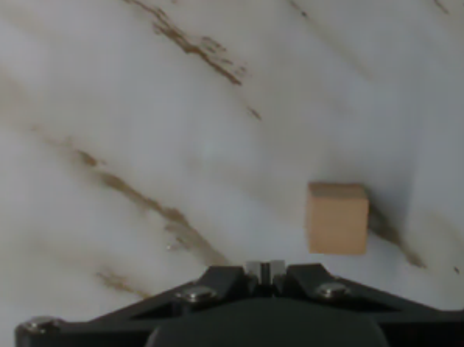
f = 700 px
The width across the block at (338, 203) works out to 3.0 cm.
